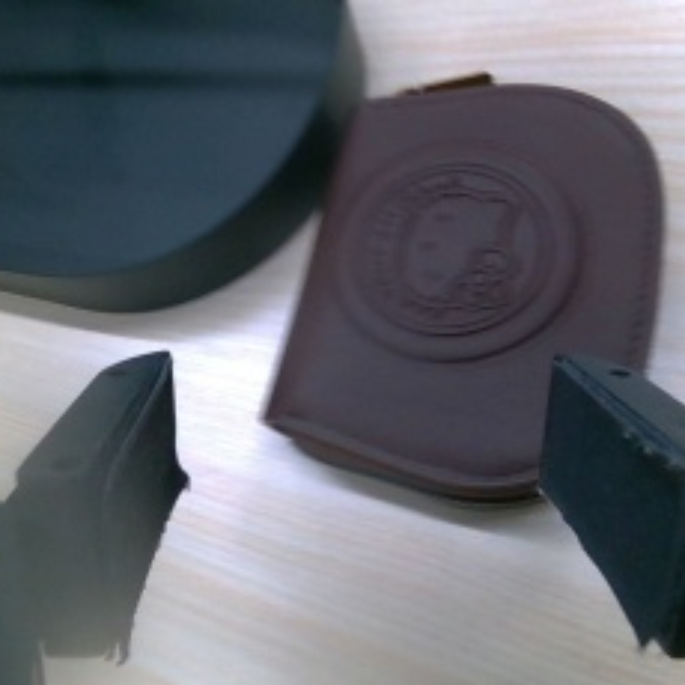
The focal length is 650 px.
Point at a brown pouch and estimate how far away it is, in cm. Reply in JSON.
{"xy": [486, 263], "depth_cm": 15.5}
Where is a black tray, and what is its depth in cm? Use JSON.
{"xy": [87, 171], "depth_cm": 23.9}
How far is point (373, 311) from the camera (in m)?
0.160
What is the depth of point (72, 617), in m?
0.073
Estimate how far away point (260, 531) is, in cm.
17.9
